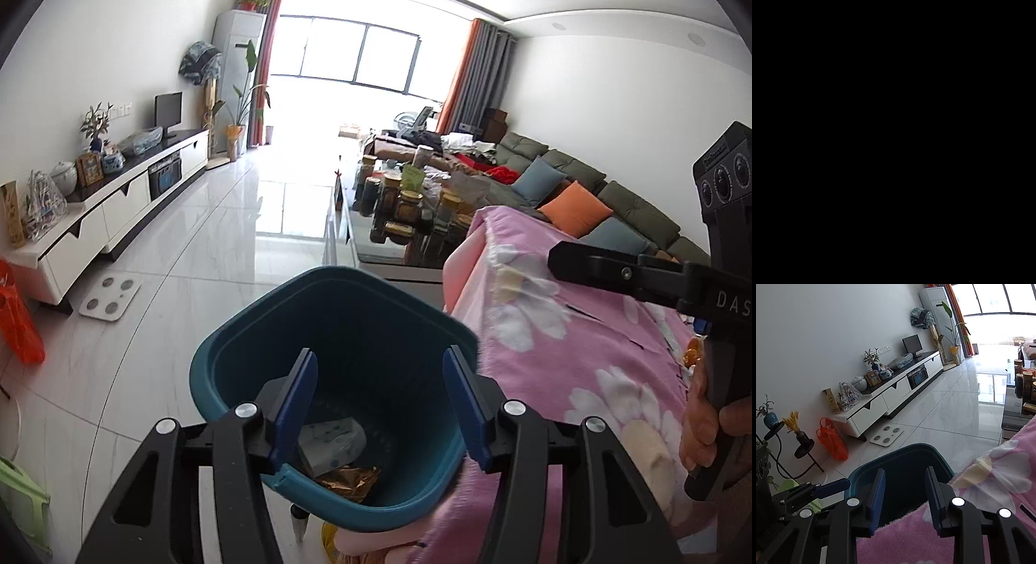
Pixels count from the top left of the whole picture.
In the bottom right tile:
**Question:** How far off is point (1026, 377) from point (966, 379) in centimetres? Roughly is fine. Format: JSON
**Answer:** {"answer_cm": 141}

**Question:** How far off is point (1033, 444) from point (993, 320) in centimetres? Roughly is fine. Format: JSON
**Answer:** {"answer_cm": 437}

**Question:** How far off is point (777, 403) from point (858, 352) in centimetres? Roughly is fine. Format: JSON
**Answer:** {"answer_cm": 104}

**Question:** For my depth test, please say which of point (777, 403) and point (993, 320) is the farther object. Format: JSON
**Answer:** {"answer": "point (993, 320)"}

